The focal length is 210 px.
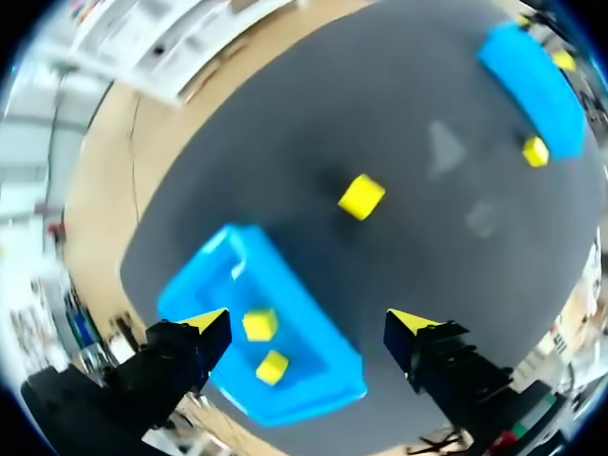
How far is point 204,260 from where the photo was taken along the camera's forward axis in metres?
0.20

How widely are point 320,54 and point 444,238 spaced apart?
0.29 m

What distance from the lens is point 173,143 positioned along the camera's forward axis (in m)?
1.09

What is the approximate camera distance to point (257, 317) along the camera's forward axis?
231mm

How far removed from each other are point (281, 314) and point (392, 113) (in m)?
0.29

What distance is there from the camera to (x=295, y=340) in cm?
25.5

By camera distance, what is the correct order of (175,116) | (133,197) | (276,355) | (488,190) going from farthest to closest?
(133,197) → (175,116) → (276,355) → (488,190)

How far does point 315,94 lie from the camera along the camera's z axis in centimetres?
23.0

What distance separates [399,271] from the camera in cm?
22.2

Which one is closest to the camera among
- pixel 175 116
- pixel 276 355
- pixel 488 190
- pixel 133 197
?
pixel 488 190

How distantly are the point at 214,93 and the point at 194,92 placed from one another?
156 millimetres

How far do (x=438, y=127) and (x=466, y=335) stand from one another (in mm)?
243

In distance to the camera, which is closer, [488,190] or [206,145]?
[488,190]

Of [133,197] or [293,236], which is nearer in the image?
[293,236]

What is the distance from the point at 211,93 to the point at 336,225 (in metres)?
1.27

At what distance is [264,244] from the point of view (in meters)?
0.23

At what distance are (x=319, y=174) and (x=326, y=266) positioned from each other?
105 mm

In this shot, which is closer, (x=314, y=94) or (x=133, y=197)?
(x=314, y=94)

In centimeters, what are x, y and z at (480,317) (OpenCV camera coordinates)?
(24.2, 12.1, 19.9)

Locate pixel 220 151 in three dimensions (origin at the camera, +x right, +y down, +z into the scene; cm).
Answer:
(-11.2, -10.2, 25.7)

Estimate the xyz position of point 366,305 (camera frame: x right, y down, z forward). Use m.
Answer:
(0.073, 0.090, 0.230)

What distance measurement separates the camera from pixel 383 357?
227mm

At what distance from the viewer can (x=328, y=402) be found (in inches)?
7.28
